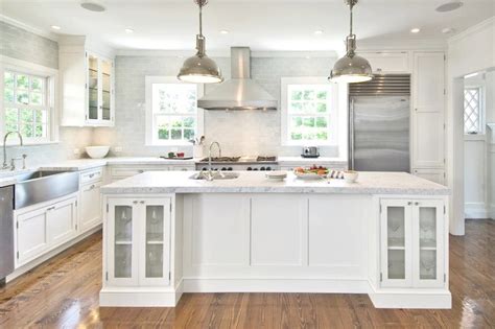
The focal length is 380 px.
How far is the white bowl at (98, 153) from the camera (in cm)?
571.5
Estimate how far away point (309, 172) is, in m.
3.364
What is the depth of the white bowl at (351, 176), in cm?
308.8
